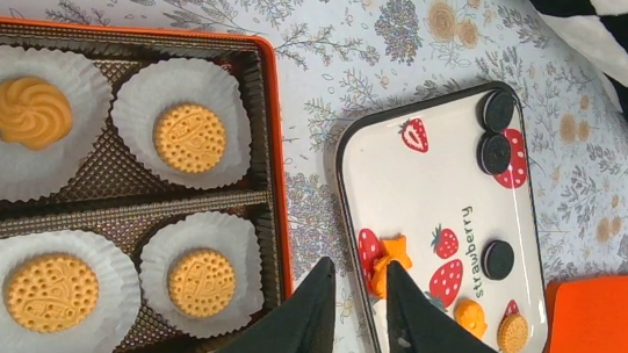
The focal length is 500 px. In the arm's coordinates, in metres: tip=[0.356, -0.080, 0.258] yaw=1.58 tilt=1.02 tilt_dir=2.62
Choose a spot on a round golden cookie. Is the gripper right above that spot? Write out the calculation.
Round golden cookie: pixel (50, 287)
Where the gripper would land: (154, 219)
Error right in the picture ≈ -0.054 m
Error up in the picture ≈ -0.040 m
Picture right, in the arm's axes = (cos(yaw), sin(yaw)) = (cos(1.58), sin(1.58)) = (-0.009, 1.000)
Picture up, in the arm's axes = (-sin(yaw), cos(yaw)) = (-1.000, -0.009)
Move = error right * picture right + error up * picture up = -0.054 * (-0.009, 1.000) + (-0.040) * (-1.000, -0.009) = (0.040, -0.054) m
Goal = tip + move = (0.356, -0.080) + (0.040, -0.054) = (0.396, -0.134) m
Distance to move = sqrt(0.040^2 + (-0.054)^2) = 0.067 m
Lined up (within 0.02 m)? 0.067 >= 0.02, so no
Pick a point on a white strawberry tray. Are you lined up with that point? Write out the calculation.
White strawberry tray: pixel (419, 194)
Where the gripper would land: (154, 219)
Error right in the picture ≈ 0.264 m
Error up in the picture ≈ 0.009 m
Picture right, in the arm's axes = (cos(yaw), sin(yaw)) = (cos(1.58), sin(1.58)) = (-0.009, 1.000)
Picture up, in the arm's axes = (-sin(yaw), cos(yaw)) = (-1.000, -0.009)
Move = error right * picture right + error up * picture up = 0.264 * (-0.009, 1.000) + 0.009 * (-1.000, -0.009) = (-0.011, 0.264) m
Goal = tip + move = (0.356, -0.080) + (-0.011, 0.264) = (0.345, 0.184) m
Distance to move = sqrt((-0.011)^2 + 0.264^2) = 0.264 m
Lined up (within 0.02 m)? 0.264 >= 0.02, so no
